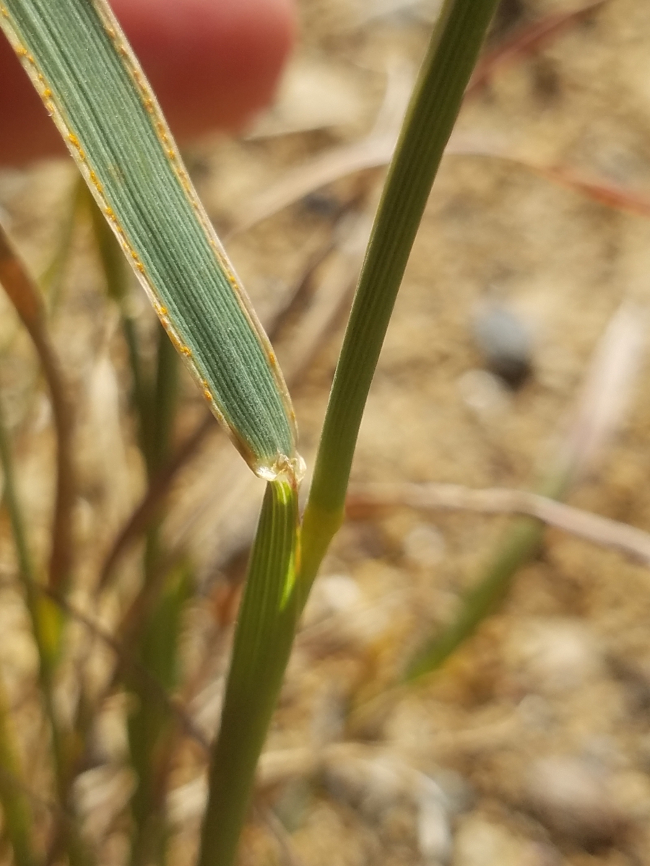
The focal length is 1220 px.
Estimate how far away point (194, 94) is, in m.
0.088
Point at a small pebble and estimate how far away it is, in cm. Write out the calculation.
Pixel: (575, 801)
Edges: (530, 766), (620, 836)
Apparent size = sqrt((620 - 530)**2 + (836 - 766)**2) = 114 px
Actual size ~ 1.0 cm
Depth = focal length * actual size / apparent size = 1220 * 1.0 / 114 = 10.7 cm
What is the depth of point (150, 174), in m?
0.058
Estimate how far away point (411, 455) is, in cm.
13.9
